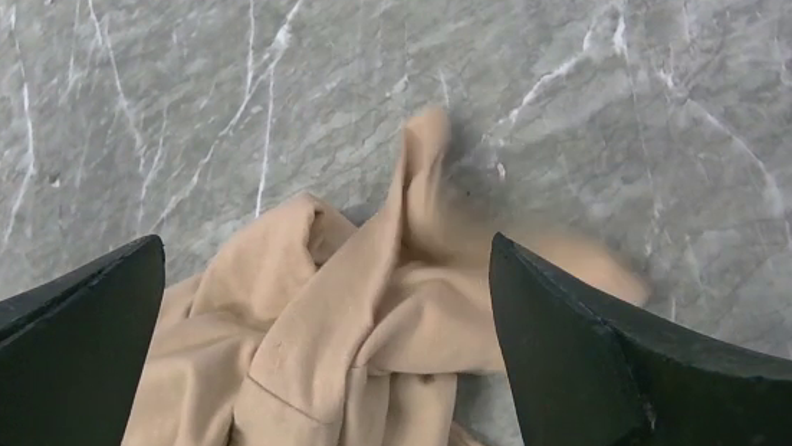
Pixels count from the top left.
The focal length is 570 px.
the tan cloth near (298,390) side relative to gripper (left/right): left
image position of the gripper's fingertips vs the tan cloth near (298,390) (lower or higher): higher
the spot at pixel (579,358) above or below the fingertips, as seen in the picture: below
